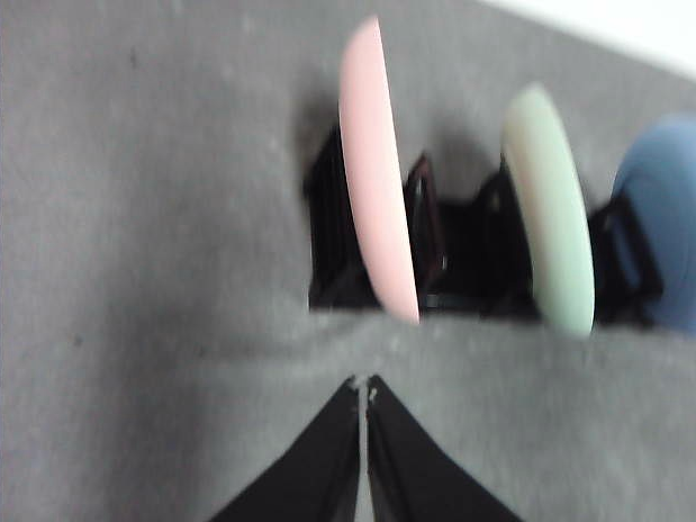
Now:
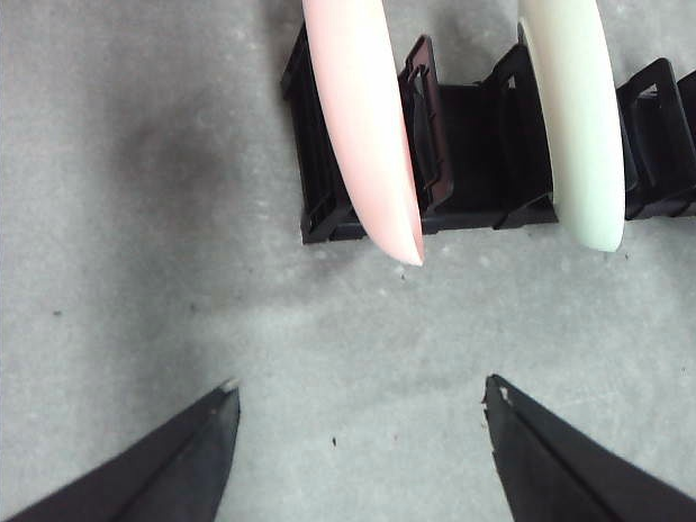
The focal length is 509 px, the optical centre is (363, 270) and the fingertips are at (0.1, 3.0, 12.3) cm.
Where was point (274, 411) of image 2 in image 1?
[265, 457]
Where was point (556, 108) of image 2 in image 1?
[534, 213]
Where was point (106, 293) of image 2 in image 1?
[126, 329]
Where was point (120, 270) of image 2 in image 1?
[142, 312]
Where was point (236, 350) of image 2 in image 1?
[237, 395]
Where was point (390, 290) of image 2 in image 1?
[385, 360]
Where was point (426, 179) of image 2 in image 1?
[423, 267]
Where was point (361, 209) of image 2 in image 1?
[370, 264]
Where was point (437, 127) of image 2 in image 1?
[435, 220]
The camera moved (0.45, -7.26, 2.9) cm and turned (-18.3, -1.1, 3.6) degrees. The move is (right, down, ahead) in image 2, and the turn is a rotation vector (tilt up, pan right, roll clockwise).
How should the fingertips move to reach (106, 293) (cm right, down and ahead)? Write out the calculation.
Same point in image 1: (126, 329)
Lens distortion: small
With the camera's turn undone = (126, 329) rotated by (18.3, 1.1, -3.6) degrees = (135, 180)
Disparity in y = 180 − 293 = -113 px
Pixels from centre = 180 − 270 = -90 px
Depth = (focal length × move down − pixels from centre × move ahead) ÷ disparity = (509 × (-7.26) − (-90) × 2.9) ÷ (-113) = (-3695.34 − (-261)) ÷ (-113) = -3434.34 ÷ (-113) = 30.4 cm
Right of the camera = (x − centre x) × depth ÷ focal length = (106 − 363) × 30.4 ÷ 509 = -15.3 cm
Down from the camera = (y − centre y) × depth ÷ focal length = (293 − 270) × 30.4 ÷ 509 = 1.4 cm
From the fingertips = (right, down, depth) − fingertips = (-15.3, 1.4, 30.4) − (0.1, 3.0, 12.3) = (-15.4, -1.6, 18.1) cm
Would closing now pinch that exact spot? no
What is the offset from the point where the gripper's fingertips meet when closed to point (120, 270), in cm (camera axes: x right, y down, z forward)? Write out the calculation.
Same point in image 1: (142, 312)
Lens distortion: small
With the camera's turn undone = (142, 312) rotated by (18.3, 1.1, -3.6) degrees = (147, 161)
Disparity in y = 161 − 270 = -109 px
Pixels from centre = 161 − 270 = -109 px
Depth = (focal length × move down − pixels from centre × move ahead) ÷ disparity = (509 × (-7.26) − (-109) × 2.9) ÷ (-109) = (-3695.34 − (-316.1)) ÷ (-109) = -3379.24 ÷ (-109) = 31.0 cm
Right of the camera = (x − centre x) × depth ÷ focal length = (120 − 363) × 31.0 ÷ 509 = -14.8 cm
Down from the camera = (y − centre y) × depth ÷ focal length = (270 − 270) × 31.0 ÷ 509 = 0.0 cm
From the fingertips = (right, down, depth) − fingertips = (-14.8, 0.0, 31.0) − (0.1, 3.0, 12.3) = (-14.9, -3.0, 18.7) cm
Would closing now pinch that exact spot? no
